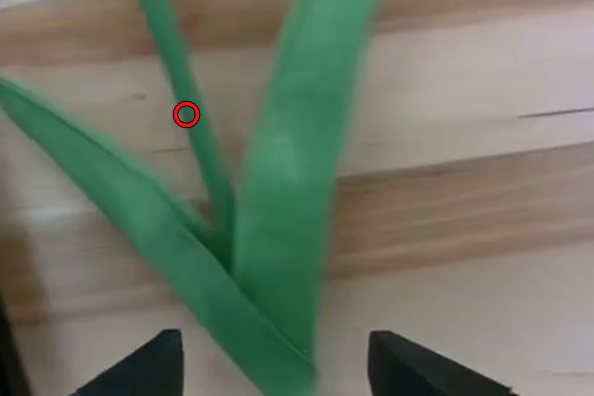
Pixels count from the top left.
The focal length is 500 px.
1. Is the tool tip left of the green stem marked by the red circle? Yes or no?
no
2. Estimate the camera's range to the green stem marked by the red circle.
Close to 4.1 in.
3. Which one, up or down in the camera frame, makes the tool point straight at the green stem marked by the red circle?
Needs to go up.
